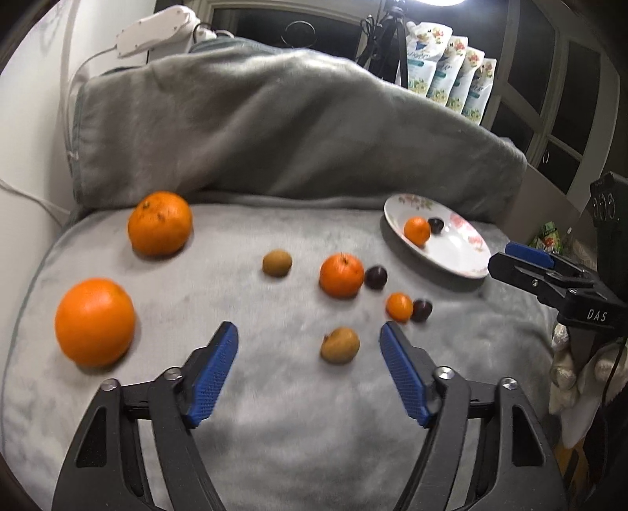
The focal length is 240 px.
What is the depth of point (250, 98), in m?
0.217
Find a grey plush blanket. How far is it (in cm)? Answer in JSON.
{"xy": [298, 424], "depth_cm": 13.3}
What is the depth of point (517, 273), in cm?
11.2
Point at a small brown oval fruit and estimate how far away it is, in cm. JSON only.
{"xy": [340, 345], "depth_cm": 16.5}
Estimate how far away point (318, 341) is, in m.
0.186
